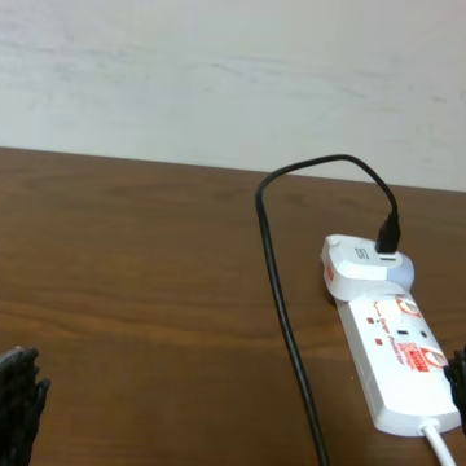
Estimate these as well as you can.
Could you work out how far sideways the hand must move to line up with the white adapter seen at (370,277), in centimeters?
right 10.9

what is distance of the white adapter seen at (370,277) to the camera
(in centimeters) Leave out the unit.
34.4

